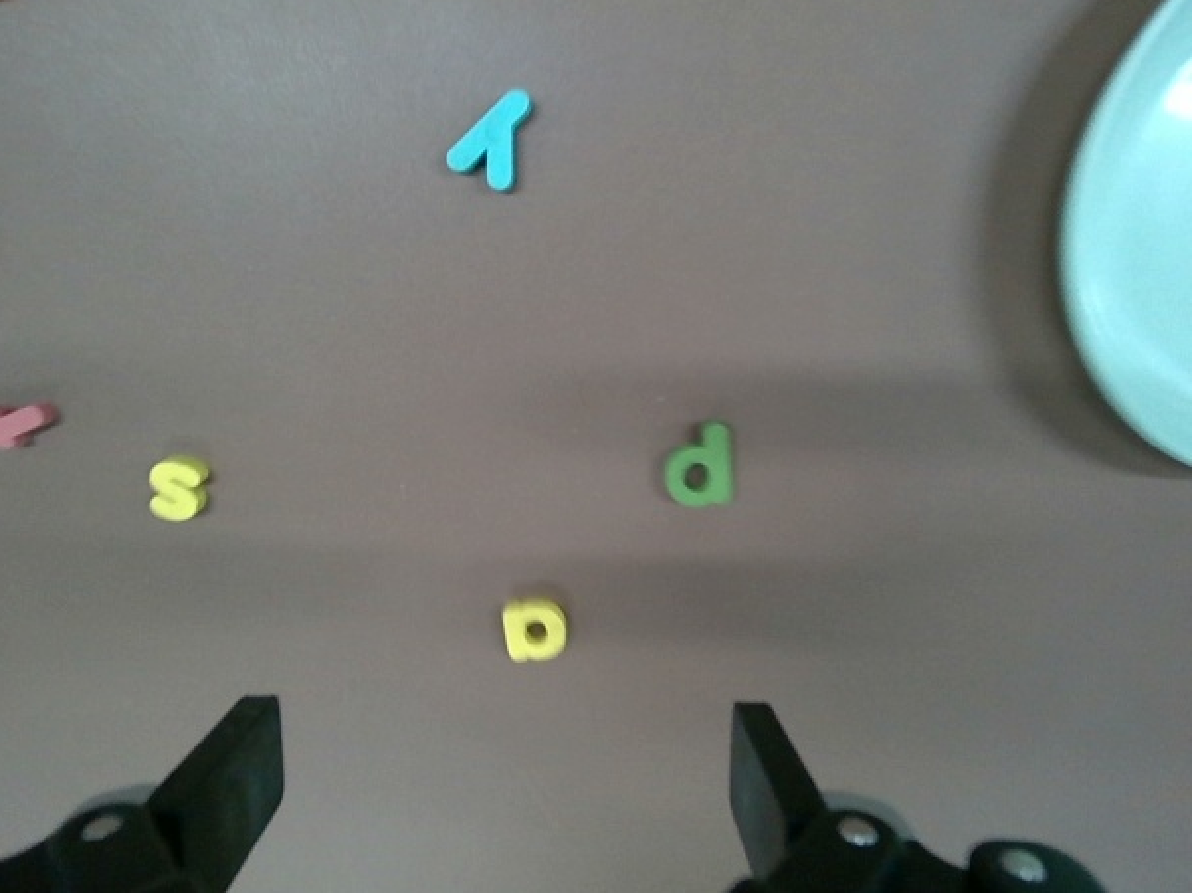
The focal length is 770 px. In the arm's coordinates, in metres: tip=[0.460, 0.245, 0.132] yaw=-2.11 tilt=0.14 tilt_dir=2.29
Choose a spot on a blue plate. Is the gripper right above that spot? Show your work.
Blue plate: at (1127, 204)
Where the gripper would land: (548, 497)
Gap right in the image ≈ 0.201 m
Gap up in the image ≈ 0.110 m
Image right, in the arm's axes = (cos(yaw), sin(yaw)) = (cos(-2.11), sin(-2.11)) = (-0.513, -0.858)
Image up, in the arm's axes = (-sin(yaw), cos(yaw)) = (0.858, -0.513)
Move = gap right × image right + gap up × image up = 0.201 × (-0.513, -0.858) + 0.110 × (0.858, -0.513) = (-0.009, -0.229) m
Goal = tip + move = (0.460, 0.245) + (-0.009, -0.229) = (0.451, 0.016) m
Length of the move = √((-0.009)² + (-0.229)²) = 0.229 m
Lined up (within 0.02 m)? 0.229 ≥ 0.02, so no
